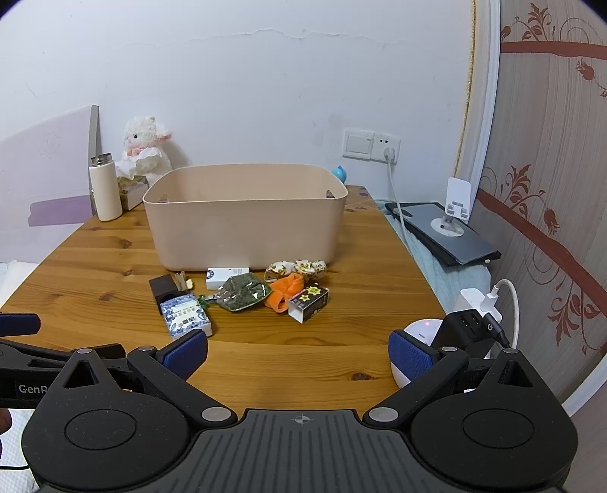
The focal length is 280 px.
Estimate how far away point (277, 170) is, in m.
0.519
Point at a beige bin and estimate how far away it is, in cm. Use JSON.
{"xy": [253, 216], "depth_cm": 35.4}
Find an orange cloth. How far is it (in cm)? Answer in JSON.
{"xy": [285, 288], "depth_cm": 35.6}
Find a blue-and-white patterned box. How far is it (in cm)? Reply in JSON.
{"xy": [184, 314], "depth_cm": 29.9}
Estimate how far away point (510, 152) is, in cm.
59.7
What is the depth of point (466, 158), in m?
0.766
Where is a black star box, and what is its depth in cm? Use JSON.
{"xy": [313, 298], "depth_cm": 34.0}
